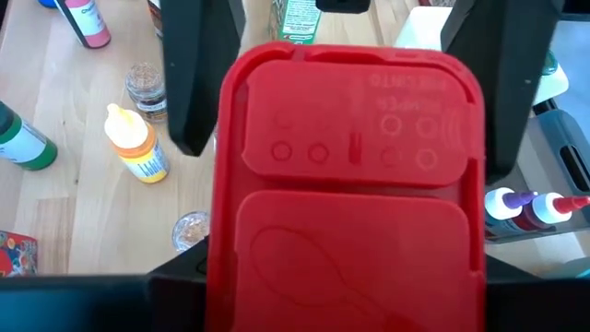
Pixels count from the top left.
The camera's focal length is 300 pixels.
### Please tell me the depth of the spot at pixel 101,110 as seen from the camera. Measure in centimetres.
32.6 centimetres.

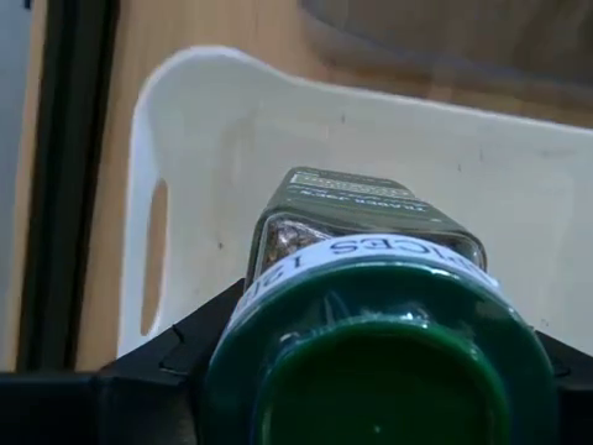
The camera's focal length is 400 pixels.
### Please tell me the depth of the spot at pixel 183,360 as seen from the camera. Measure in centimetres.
6.3 centimetres.

